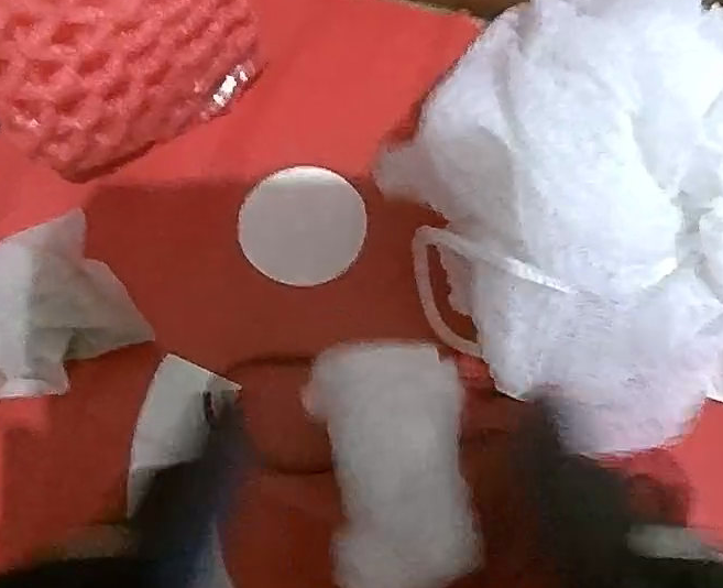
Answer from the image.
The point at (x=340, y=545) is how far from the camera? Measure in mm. It's roughly 126 millimetres from the lens.
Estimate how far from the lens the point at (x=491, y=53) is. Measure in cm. Close to 12.0 centimetres.
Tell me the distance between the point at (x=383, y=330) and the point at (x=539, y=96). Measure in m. Just about 0.067 metres.
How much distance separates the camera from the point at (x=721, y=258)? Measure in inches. That's 4.0 inches.
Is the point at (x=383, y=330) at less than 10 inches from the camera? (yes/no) Yes.
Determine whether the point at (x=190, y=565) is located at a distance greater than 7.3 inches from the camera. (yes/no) No.
